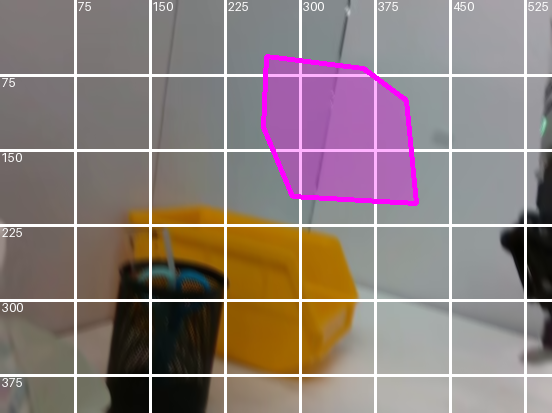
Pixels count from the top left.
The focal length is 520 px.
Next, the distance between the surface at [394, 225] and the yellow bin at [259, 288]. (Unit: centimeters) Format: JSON {"answer_cm": 44.2}
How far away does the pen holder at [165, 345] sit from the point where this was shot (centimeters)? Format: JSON {"answer_cm": 37.1}
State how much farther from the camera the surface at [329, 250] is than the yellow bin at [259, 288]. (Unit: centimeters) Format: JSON {"answer_cm": 10.3}
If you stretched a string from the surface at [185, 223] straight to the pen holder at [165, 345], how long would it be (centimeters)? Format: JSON {"answer_cm": 26.2}
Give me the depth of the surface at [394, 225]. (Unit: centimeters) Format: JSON {"answer_cm": 86.6}
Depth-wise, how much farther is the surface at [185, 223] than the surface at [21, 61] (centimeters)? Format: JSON {"answer_cm": 20.3}
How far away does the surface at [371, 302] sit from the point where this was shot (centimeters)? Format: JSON {"answer_cm": 80.5}
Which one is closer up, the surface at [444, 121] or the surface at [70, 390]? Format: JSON {"answer": "surface at [70, 390]"}
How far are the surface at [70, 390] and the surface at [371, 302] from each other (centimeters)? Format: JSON {"answer_cm": 55.5}
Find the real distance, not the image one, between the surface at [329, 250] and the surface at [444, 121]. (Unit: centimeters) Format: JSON {"answer_cm": 36.3}
